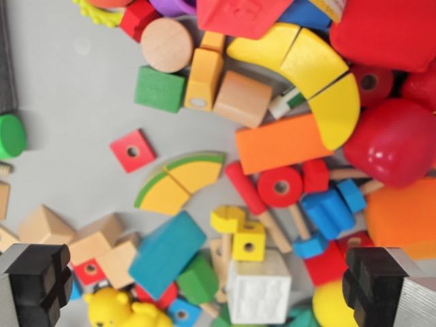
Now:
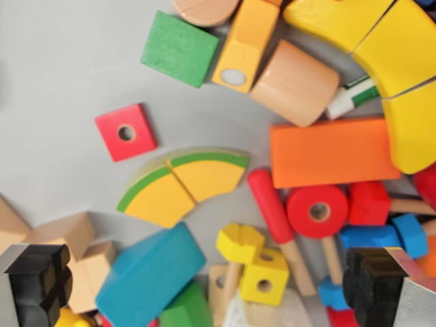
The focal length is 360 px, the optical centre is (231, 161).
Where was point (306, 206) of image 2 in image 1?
[271, 184]
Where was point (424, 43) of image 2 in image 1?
[322, 59]
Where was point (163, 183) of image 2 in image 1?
[163, 183]
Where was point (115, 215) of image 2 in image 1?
[134, 212]
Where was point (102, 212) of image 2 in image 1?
[124, 212]
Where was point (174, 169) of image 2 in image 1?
[169, 172]
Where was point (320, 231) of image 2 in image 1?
[284, 201]
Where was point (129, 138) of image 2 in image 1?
[135, 155]
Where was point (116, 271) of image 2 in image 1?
[140, 252]
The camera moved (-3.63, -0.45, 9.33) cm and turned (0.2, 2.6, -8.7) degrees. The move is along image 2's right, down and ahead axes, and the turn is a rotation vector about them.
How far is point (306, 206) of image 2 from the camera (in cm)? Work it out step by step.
Same point in image 1: (271, 184)
Lens distortion: small
Corrected for the turn = (271, 184) rotated by (-0.2, -2.6, 8.7) degrees = (251, 190)
Shift in x = 251 - 306 = -55 px
Pixels from centre = 251 - 231 = 20 px
Depth = (focal length × move right - pixels from centre × move ahead) / shift = (360 × (-3.63) - 20 × 9.33) / (-55) = (-1306.8 - 186.6) / (-55) = -1493.4 / (-55) = 27.2 cm
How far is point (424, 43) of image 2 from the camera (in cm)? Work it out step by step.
Same point in image 1: (322, 59)
Lens distortion: too large to triangulate
Depth by eye ≈ 20.6 cm
